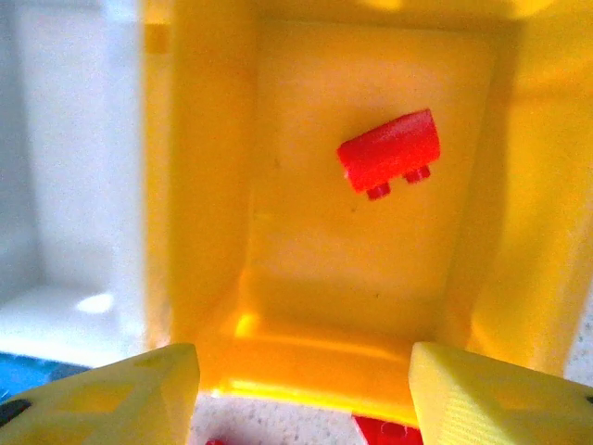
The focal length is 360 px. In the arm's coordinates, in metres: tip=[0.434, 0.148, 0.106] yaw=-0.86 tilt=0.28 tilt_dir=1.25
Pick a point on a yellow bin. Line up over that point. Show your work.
Yellow bin: pixel (303, 286)
Going straight down, the gripper lands at: (327, 257)
Offset right in the picture ≈ -0.012 m
Offset up in the picture ≈ -0.016 m
Picture right, in the arm's axes = (cos(yaw), sin(yaw)) = (cos(-0.86), sin(-0.86)) = (0.652, -0.758)
Picture up, in the arm's axes = (-sin(yaw), cos(yaw)) = (0.758, 0.652)
Move = offset right × picture right + offset up × picture up = -0.012 × (0.652, -0.758) + (-0.016) × (0.758, 0.652) = (-0.020, -0.001) m
Target = tip + move = (0.434, 0.148) + (-0.020, -0.001) = (0.414, 0.147) m
Length of the move = √((-0.020)² + (-0.001)²) = 0.02002 m
Lined up already (within 0.02 m)? 0.02002 ≥ 0.02, so no
